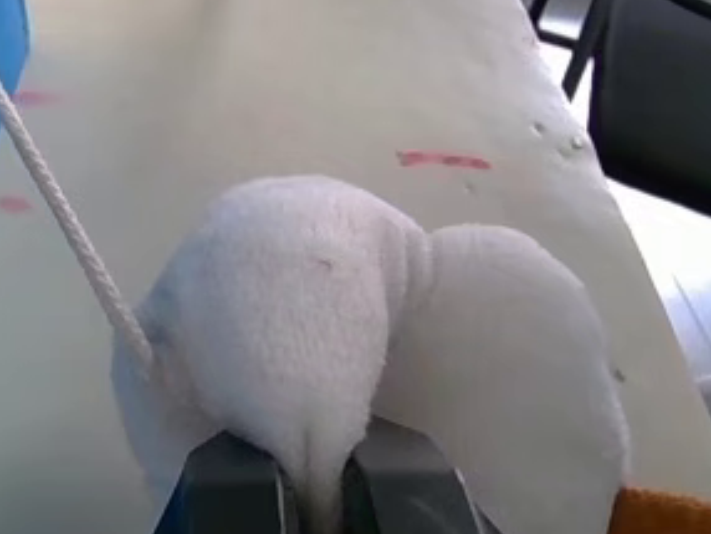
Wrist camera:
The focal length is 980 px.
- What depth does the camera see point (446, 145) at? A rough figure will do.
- Roughly 0.24 m
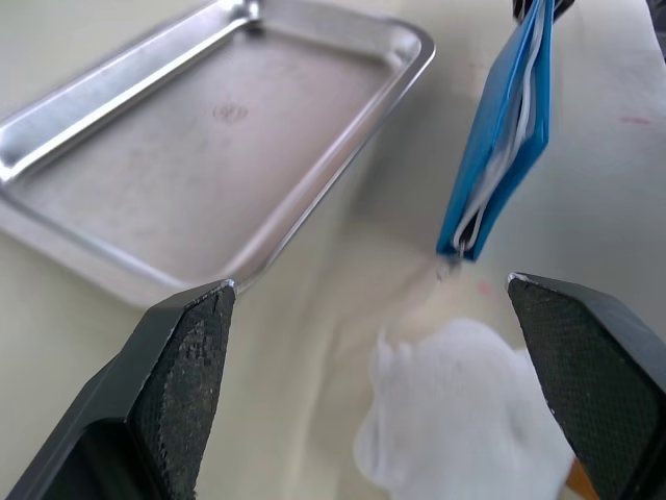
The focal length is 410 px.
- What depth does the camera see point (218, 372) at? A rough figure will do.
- Roughly 0.09 m
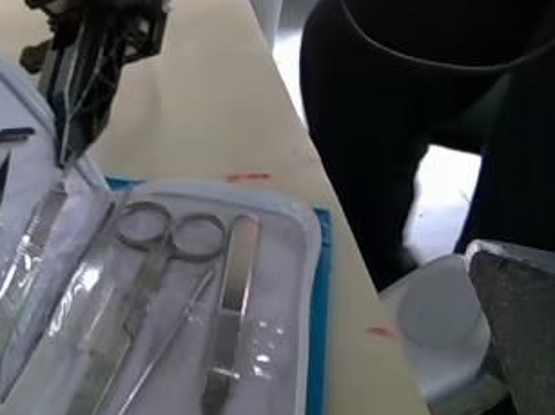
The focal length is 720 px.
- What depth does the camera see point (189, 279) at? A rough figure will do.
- Roughly 0.27 m
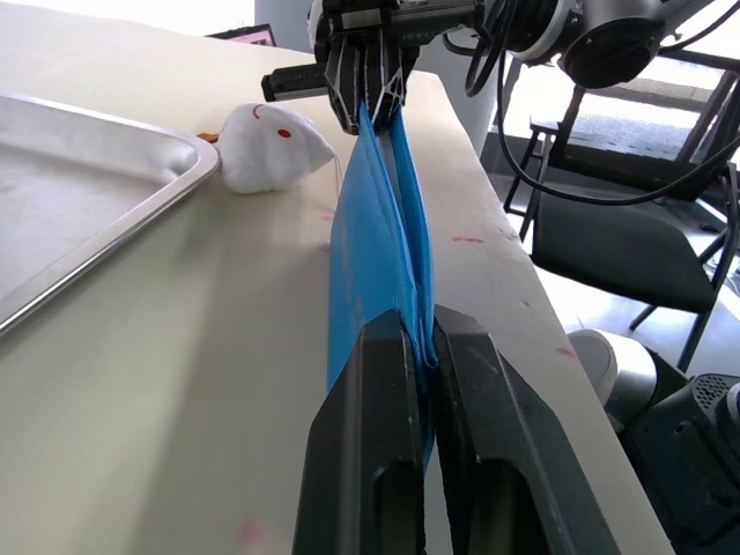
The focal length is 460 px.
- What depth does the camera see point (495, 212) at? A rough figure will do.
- Roughly 0.33 m
